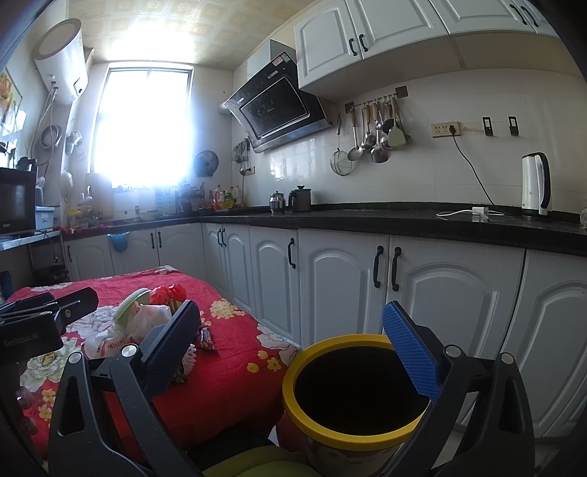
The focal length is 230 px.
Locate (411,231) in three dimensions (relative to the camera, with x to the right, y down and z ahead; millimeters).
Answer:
(311, -25, 526)

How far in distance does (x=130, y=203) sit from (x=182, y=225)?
76.5 centimetres

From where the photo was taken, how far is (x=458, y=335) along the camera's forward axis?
440 mm

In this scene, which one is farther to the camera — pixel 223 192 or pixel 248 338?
pixel 223 192

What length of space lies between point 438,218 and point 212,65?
311.1 cm

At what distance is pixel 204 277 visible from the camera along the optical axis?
1863mm

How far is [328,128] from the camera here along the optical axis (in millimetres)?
1370

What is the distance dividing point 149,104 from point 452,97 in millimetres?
2761

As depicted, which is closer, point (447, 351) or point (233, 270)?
point (447, 351)

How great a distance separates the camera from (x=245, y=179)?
2.271 m

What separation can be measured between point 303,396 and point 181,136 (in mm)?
2593

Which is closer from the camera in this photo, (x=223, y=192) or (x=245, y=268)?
(x=245, y=268)

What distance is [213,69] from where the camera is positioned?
2202mm

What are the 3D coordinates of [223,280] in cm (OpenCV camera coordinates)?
(-51.4, 29.6, 162.3)

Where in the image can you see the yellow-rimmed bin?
(352,433)

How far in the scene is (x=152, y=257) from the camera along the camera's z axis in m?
1.550

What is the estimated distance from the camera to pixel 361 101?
113.5 centimetres

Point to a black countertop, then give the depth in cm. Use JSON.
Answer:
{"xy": [367, 220], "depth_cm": 62.7}

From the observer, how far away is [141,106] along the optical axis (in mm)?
1751

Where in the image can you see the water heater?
[62, 62]
